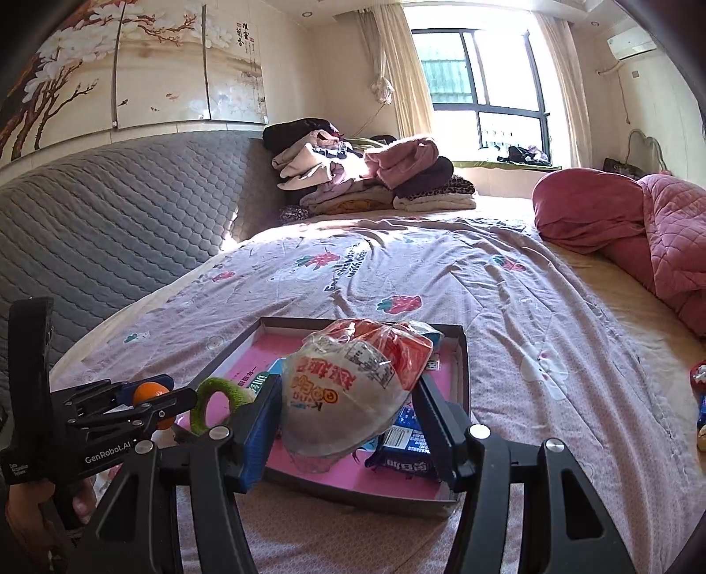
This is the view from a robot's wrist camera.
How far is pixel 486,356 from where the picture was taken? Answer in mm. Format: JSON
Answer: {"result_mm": 297}
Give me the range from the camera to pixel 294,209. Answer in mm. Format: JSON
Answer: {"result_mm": 1318}
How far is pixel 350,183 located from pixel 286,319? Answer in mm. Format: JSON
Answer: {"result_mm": 1034}
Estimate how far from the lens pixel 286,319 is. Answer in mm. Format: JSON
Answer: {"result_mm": 399}
